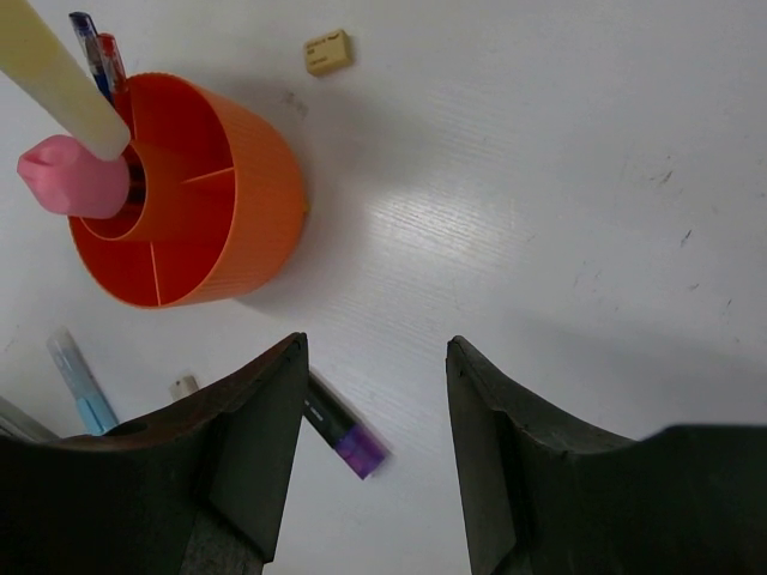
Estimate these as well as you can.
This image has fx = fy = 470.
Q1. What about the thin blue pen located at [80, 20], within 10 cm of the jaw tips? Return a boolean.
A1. false

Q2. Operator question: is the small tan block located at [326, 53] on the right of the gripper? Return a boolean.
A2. false

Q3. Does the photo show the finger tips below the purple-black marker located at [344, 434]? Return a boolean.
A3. false

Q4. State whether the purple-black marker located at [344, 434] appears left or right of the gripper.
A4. left

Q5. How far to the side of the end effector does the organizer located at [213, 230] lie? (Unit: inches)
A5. 5 to the left

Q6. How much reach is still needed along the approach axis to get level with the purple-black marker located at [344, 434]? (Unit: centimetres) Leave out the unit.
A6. 6

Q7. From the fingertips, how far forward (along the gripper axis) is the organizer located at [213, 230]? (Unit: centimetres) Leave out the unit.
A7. 15

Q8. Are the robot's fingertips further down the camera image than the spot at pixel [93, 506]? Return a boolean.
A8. false

